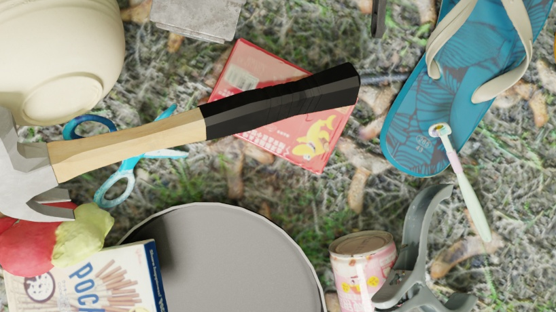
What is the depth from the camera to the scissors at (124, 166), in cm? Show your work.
Edges: (92, 199), (187, 154)
Actual span across the view ≈ 9.7 cm
Span in the image = sqrt((187 - 92)^2 + (199 - 154)^2) = 105 px
Focal length ≈ 620 px
Distance = focal length * actual span / span in the image = 620 * 9.7 / 105 = 57.3 cm
